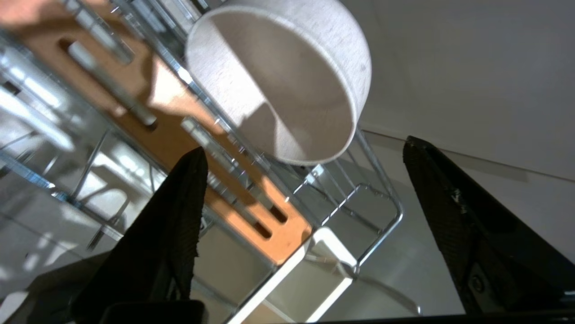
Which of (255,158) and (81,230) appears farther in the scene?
(81,230)

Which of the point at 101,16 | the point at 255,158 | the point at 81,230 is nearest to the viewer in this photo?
the point at 101,16

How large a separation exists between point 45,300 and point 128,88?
642 millimetres

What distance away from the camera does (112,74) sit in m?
0.159

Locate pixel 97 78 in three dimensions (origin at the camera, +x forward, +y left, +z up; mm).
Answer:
(157, 103, 47)

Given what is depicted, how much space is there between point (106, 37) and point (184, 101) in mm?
50

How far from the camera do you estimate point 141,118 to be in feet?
0.559

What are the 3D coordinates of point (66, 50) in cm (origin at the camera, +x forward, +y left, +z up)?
(15.1, 11.5, 6.0)

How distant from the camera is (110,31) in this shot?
153 millimetres

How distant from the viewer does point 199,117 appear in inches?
7.25

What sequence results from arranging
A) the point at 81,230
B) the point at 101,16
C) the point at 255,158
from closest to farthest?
the point at 101,16 → the point at 255,158 → the point at 81,230

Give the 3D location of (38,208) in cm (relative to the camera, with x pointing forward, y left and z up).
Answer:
(57.5, 49.3, -8.5)

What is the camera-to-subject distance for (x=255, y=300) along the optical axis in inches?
9.48

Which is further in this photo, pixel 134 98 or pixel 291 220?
pixel 291 220

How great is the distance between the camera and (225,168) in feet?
0.657

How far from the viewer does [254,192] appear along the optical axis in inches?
8.39

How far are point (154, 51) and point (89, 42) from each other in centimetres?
3.1

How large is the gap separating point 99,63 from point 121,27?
22 mm

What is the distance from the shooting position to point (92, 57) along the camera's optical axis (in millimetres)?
154

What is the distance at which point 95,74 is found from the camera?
15.6cm

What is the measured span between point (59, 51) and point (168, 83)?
53 millimetres

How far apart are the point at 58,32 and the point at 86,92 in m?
0.030
